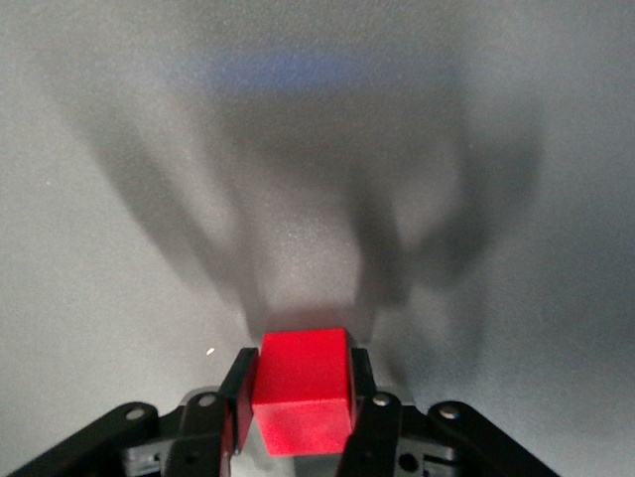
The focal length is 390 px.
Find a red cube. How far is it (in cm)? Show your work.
Location: (301, 399)
Edge pixels: (298, 332), (304, 454)
Size in pixels = sqrt((304 - 298)**2 + (454 - 332)**2) = 122 px
Physical size ~ 4.5 cm
Distance = focal length * physical size / size in pixels = 390 * 4.5 / 122 = 14.4 cm
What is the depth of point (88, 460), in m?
0.091
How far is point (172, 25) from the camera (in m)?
0.102
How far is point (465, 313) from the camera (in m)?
0.154
